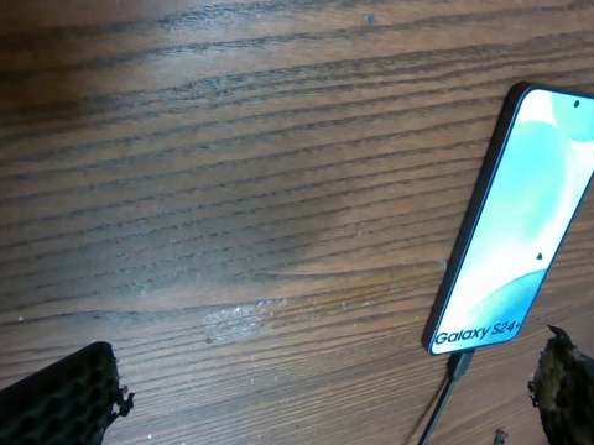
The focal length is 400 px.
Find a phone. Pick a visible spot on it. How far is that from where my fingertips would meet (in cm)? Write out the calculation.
Where the fingertips would meet: at (311, 366), depth: about 9.5 cm
Phone: at (557, 122), depth: about 19.0 cm
Ahead = object depth - fingertip depth = 19.0 - 9.5 = 9.5 cm
Right of the fingertips: about 11.6 cm
Down from the fingertips: about -8.2 cm
Total distance = sqrt(ahead^2 + right^2 + down^2) = sqrt(9.5^2 + 11.6^2 + (-8.2)^2) = 17.1 cm
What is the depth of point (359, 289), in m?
0.200
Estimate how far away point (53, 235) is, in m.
0.133
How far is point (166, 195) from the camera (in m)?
0.142
